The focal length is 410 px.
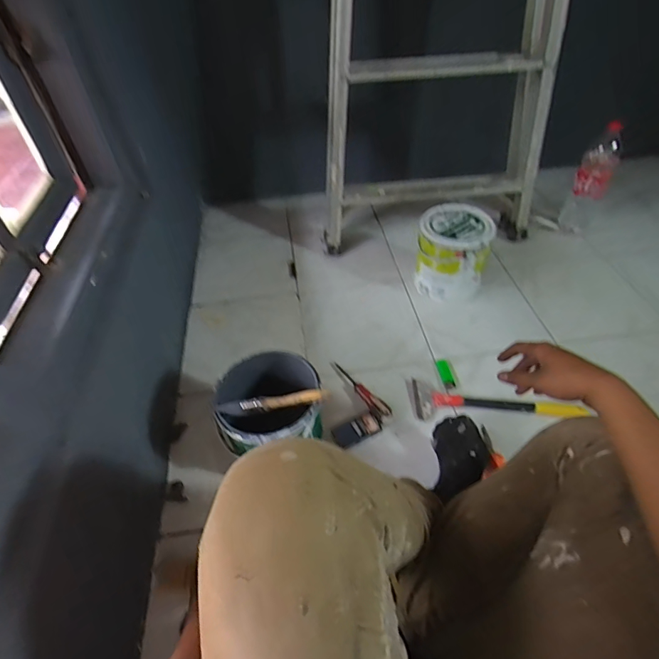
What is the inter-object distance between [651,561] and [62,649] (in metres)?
0.652

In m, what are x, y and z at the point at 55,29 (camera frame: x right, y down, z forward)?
(-0.503, -0.550, 0.753)

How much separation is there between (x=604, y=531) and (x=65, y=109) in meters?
1.145

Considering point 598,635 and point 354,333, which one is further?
point 354,333

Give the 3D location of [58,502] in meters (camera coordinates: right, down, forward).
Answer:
(-0.342, 0.218, 0.518)

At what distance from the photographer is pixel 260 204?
157.5 cm

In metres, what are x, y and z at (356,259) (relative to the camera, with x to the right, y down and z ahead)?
(0.086, -0.220, 1.286)

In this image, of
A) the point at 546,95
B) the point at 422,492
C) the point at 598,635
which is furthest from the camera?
the point at 546,95

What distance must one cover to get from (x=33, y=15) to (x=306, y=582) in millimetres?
1001

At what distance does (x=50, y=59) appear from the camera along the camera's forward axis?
77.7 cm

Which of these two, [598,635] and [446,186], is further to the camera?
[446,186]

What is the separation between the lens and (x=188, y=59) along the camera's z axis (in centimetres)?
136.3

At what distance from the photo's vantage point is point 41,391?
53.1cm

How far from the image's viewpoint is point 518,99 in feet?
3.795

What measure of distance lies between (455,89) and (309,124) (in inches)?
20.24

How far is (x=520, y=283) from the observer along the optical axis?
1.161 m

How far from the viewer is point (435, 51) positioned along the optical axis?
1.250 m

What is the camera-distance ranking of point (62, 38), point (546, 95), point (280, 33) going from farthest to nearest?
1. point (280, 33)
2. point (546, 95)
3. point (62, 38)

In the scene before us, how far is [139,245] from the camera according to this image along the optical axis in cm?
94.9

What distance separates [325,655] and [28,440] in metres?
0.425

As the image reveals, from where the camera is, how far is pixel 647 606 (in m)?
0.418

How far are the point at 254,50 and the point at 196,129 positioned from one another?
354 mm

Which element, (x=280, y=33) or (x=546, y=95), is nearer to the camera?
(x=546, y=95)
